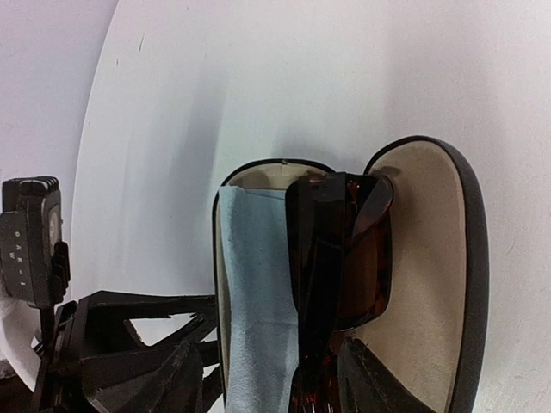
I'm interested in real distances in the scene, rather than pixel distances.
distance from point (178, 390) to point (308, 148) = 121 millimetres
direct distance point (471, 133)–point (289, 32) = 118 millimetres
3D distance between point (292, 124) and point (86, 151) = 331 millimetres
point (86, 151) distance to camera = 350 millimetres
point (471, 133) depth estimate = 100 millimetres
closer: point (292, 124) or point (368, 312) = point (368, 312)
